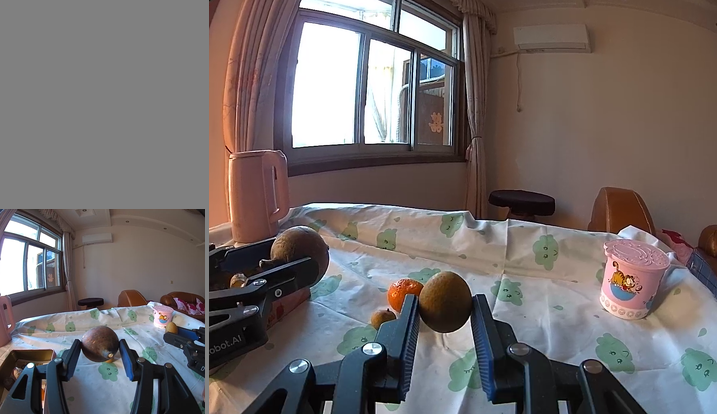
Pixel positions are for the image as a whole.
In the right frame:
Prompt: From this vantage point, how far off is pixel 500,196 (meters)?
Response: 2.14 m

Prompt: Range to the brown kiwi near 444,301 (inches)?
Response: 4 in

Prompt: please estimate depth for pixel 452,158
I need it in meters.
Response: 2.29 m

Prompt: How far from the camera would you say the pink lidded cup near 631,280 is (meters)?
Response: 0.24 m

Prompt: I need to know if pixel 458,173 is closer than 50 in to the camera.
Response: No

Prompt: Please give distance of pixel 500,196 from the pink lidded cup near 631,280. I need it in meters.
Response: 1.91 m

